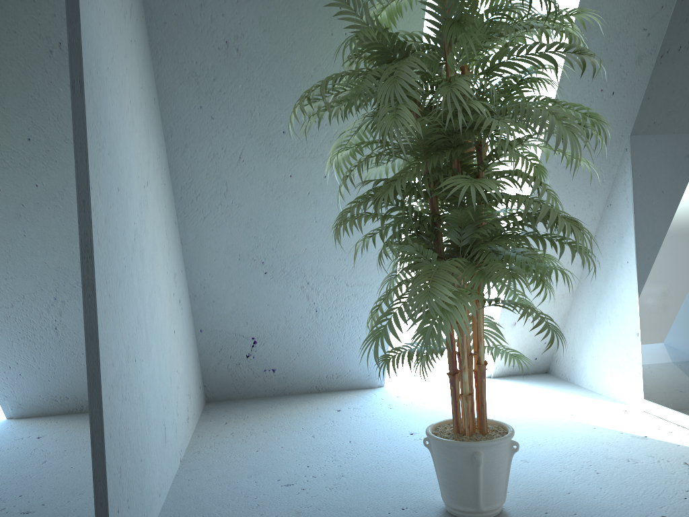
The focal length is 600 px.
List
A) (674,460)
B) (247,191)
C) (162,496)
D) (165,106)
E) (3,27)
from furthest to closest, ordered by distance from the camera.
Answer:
(247,191)
(165,106)
(674,460)
(162,496)
(3,27)

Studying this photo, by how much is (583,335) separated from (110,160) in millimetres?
2837

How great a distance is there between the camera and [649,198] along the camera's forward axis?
282 cm

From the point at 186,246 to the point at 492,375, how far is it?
214 cm

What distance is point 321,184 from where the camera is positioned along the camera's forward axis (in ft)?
9.41

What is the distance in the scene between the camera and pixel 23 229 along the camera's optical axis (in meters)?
1.07

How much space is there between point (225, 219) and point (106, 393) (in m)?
1.52

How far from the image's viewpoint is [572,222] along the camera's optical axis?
164 centimetres

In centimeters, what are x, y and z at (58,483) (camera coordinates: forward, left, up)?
(117, 56, -44)

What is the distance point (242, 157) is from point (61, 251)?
1538 millimetres

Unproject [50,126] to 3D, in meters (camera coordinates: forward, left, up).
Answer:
(1.24, 0.61, 0.27)

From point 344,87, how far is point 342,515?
152 cm

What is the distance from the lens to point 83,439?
4.38 feet

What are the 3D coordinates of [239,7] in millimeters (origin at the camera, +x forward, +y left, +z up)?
(2345, 411, 985)

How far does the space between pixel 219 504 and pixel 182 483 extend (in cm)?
29

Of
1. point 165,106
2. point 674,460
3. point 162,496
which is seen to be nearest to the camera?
point 162,496

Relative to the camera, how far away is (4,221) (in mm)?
993

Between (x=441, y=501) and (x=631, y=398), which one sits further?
(x=631, y=398)

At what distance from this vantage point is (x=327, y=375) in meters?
3.68

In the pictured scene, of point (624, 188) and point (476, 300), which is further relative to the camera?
point (624, 188)

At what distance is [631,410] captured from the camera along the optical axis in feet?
9.78

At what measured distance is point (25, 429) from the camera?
1032 millimetres

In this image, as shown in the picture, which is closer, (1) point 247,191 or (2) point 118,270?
(2) point 118,270
